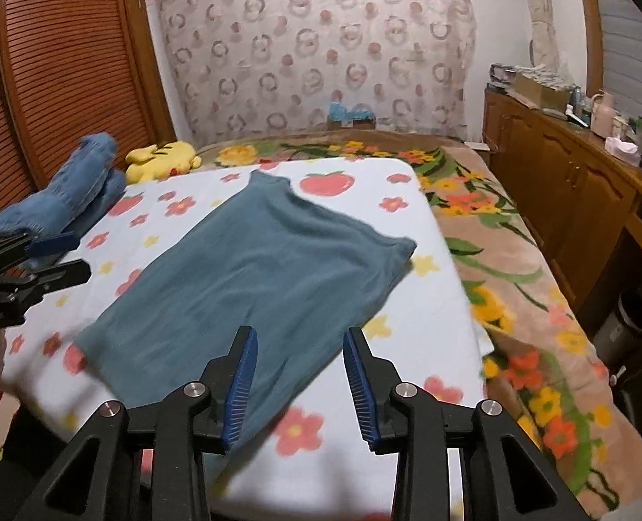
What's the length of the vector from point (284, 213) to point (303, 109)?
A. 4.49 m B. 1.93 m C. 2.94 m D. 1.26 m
B

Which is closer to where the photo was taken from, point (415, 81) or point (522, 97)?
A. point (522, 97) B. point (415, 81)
A

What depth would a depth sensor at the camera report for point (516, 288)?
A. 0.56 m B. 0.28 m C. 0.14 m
A

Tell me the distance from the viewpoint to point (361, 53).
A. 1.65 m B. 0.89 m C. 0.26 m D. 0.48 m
A

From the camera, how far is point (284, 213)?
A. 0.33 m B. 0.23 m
A

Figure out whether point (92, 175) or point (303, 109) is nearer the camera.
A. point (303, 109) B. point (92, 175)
B

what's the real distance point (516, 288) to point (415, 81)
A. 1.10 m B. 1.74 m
B

